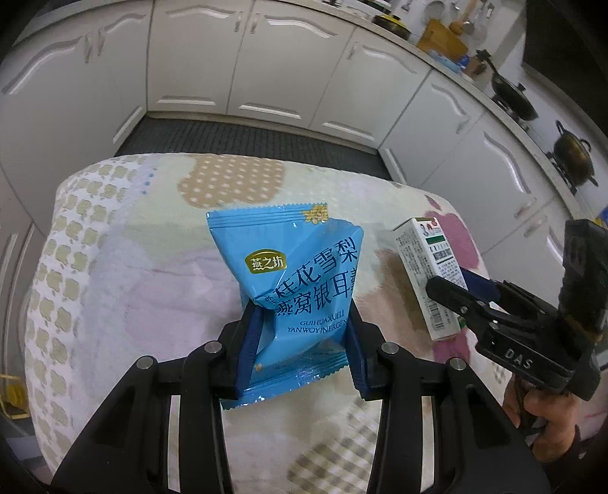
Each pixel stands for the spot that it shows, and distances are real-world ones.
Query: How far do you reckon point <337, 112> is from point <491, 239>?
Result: ~969 mm
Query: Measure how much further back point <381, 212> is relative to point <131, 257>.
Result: ~118 mm
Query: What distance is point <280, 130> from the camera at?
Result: ~1174 mm
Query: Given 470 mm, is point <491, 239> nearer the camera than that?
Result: no
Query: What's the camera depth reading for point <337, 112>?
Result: ~1097 mm
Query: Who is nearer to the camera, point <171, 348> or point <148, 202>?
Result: point <171, 348>
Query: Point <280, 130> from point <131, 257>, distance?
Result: ~1218 mm
